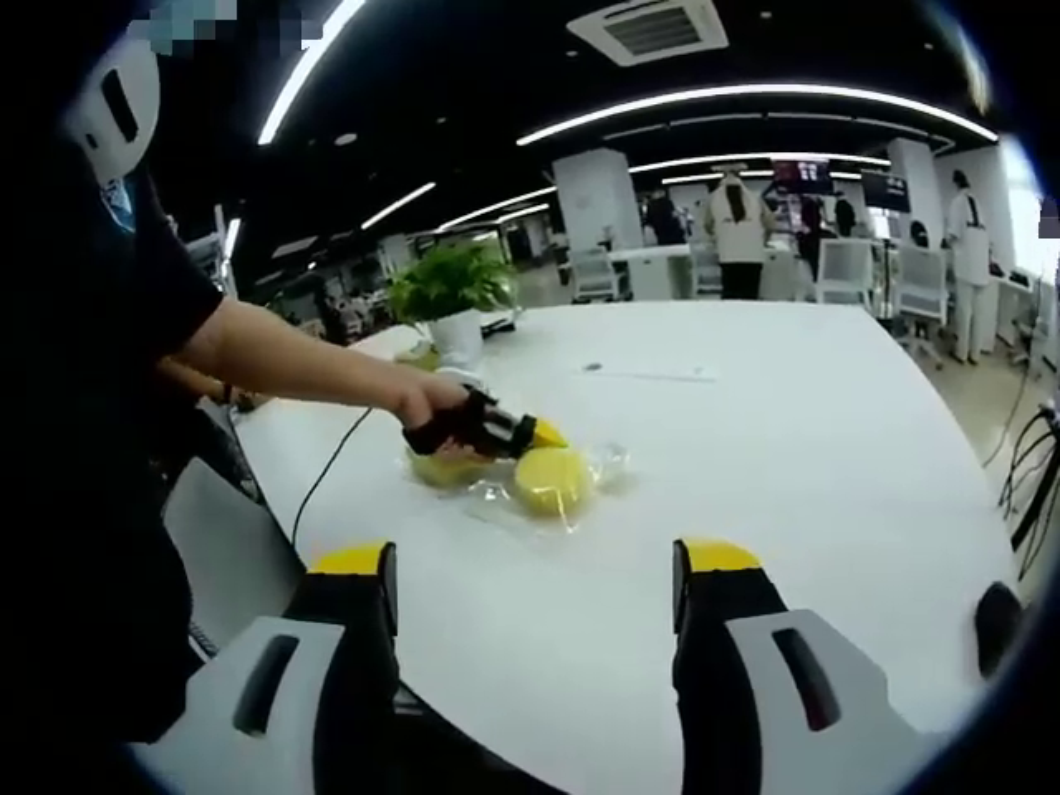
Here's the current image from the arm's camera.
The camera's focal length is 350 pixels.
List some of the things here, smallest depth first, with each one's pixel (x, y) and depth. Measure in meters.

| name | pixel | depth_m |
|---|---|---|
| clear plastic bag | [545, 491] | 0.336 |
| yellow round object | [554, 481] | 0.342 |
| yellow round object | [439, 472] | 0.434 |
| green potted plant | [448, 290] | 0.873 |
| yellow round object | [424, 358] | 0.886 |
| white office chair | [785, 277] | 2.272 |
| white office chair | [706, 269] | 2.689 |
| white office chair | [593, 275] | 3.520 |

